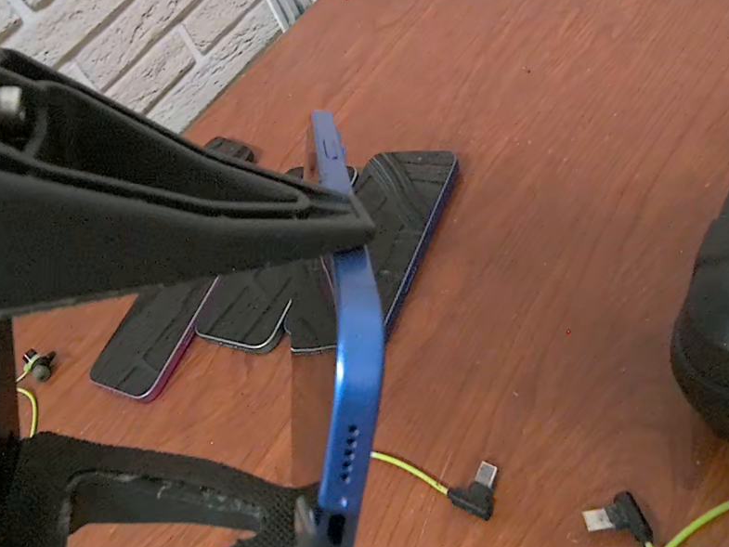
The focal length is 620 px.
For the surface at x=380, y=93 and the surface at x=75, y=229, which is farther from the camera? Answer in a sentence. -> The surface at x=380, y=93 is further.
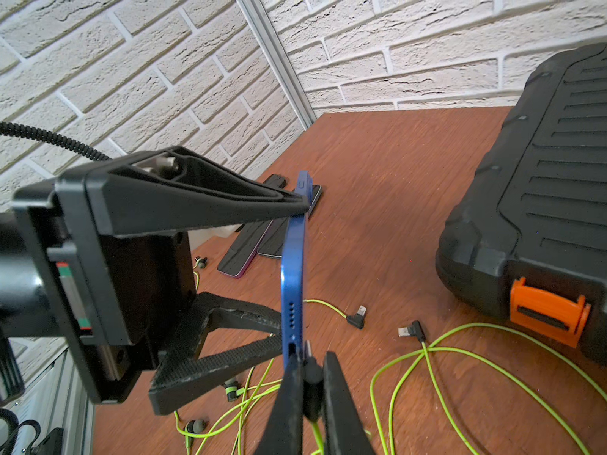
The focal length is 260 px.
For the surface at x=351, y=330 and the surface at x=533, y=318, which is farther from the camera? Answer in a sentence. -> The surface at x=351, y=330 is further.
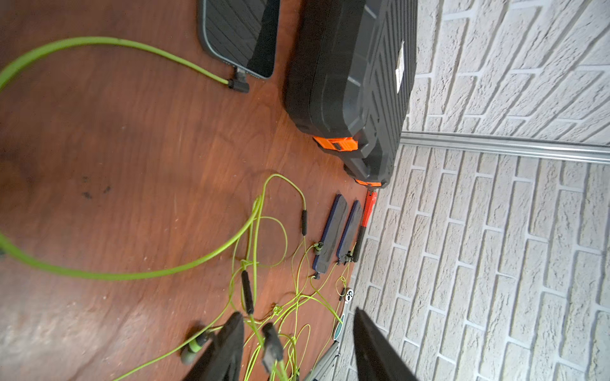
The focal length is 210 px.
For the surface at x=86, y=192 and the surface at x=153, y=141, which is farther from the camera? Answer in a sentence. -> The surface at x=153, y=141 is further.
